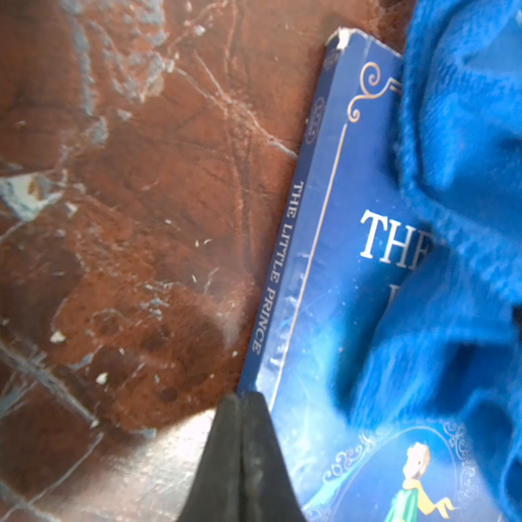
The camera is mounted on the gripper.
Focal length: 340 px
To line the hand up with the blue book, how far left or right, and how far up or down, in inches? right by 1.4 inches / up by 1.4 inches
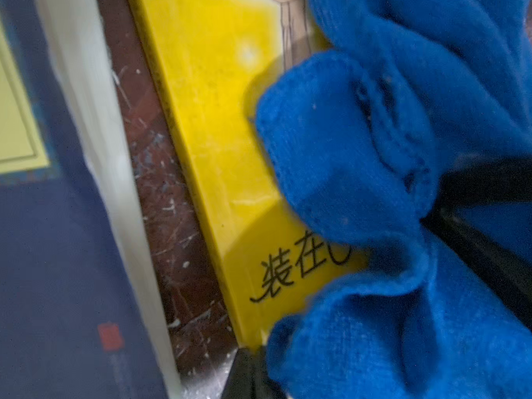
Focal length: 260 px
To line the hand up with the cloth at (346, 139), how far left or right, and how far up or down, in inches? right by 1.3 inches / up by 2.7 inches
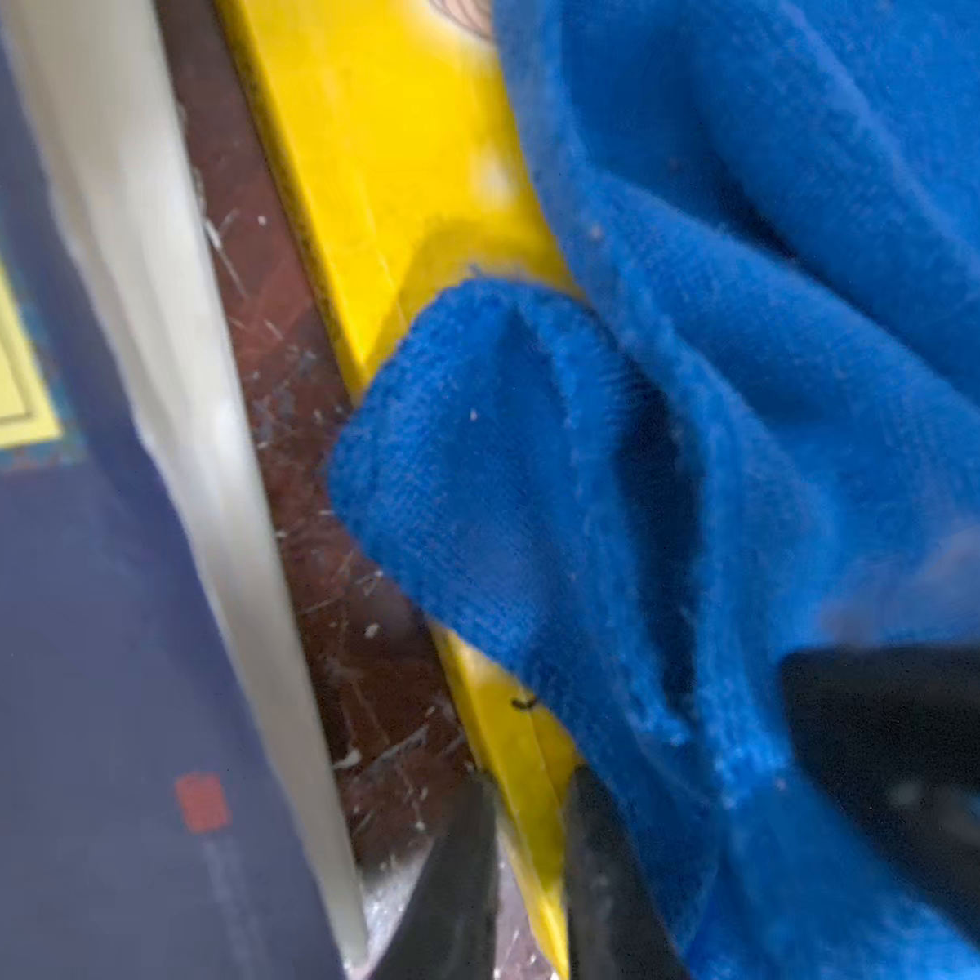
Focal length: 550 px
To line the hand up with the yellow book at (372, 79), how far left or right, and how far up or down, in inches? left by 0.9 inches / up by 4.0 inches
